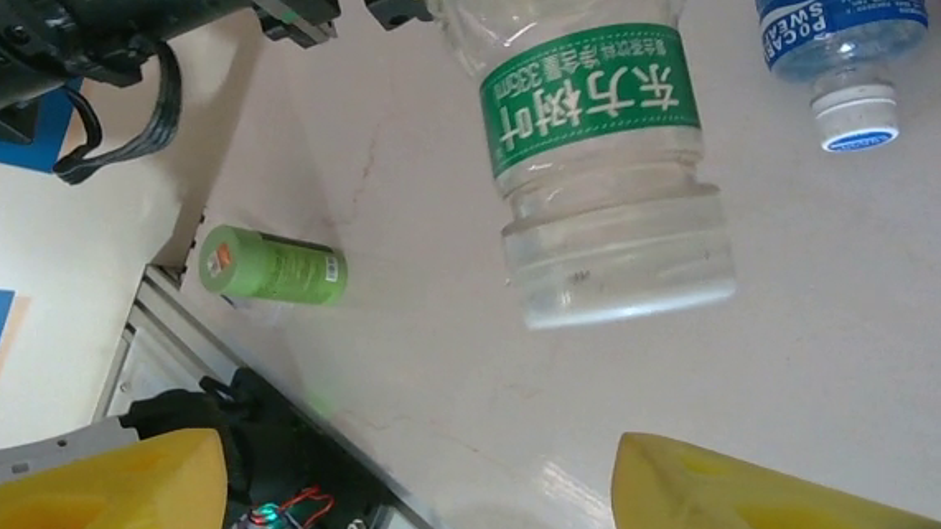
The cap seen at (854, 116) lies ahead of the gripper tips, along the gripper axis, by 20.7 cm.
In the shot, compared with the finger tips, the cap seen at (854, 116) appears higher.
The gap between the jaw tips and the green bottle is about 37.3 cm.
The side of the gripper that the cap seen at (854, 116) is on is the right.
